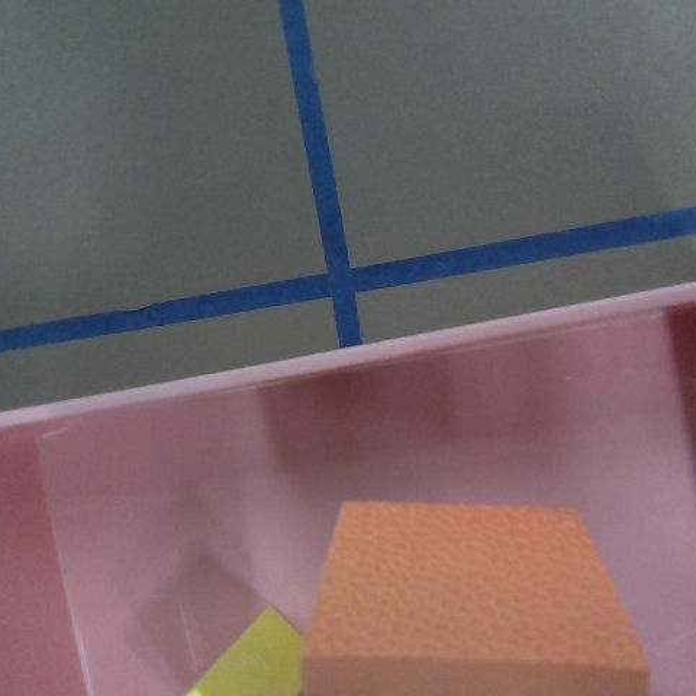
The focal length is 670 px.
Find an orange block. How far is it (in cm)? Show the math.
Location: (448, 601)
Endpoints: (318, 599), (618, 599)
Size in pixels = 618 - 318 = 300 px
Real size ≈ 6.0 cm
Distance = focal length * real size / size in pixels = 670 * 6.0 / 300 = 13.4 cm
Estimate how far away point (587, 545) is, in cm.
15.1
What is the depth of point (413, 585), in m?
0.14
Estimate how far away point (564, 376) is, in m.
0.26
